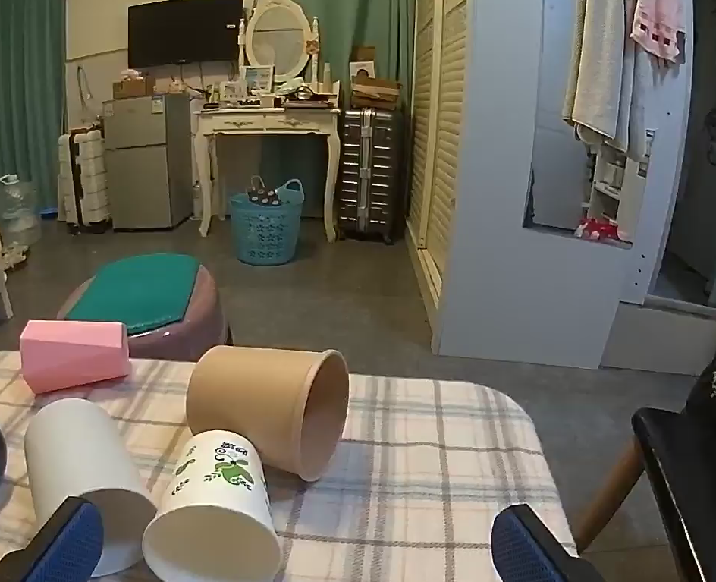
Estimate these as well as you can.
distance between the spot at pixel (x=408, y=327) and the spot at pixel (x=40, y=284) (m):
1.67
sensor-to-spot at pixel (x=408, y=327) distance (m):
1.65
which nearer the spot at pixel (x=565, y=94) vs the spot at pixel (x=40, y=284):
spot at pixel (x=565, y=94)
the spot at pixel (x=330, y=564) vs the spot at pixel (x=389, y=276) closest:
spot at pixel (x=330, y=564)
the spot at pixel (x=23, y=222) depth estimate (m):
2.31
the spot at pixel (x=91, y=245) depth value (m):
2.34
